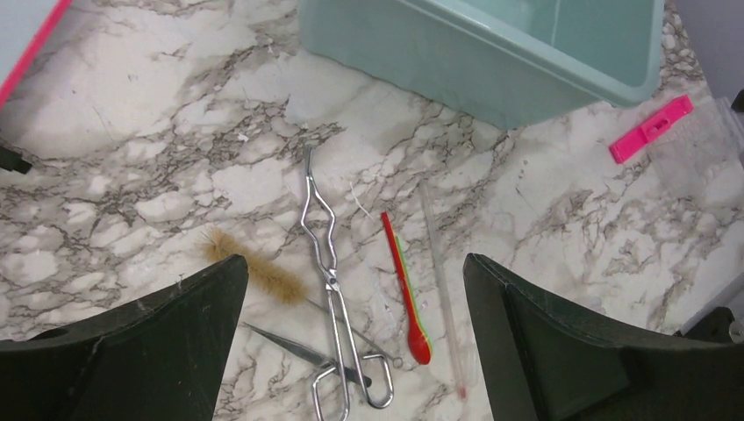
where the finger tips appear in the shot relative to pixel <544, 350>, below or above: above
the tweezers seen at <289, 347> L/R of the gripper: left
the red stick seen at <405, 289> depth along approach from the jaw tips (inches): 4
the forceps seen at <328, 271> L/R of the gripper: left
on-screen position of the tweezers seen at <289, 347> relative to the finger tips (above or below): below
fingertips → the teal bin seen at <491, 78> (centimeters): 22
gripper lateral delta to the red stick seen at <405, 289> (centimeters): 4 right
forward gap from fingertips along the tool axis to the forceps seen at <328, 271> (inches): 4
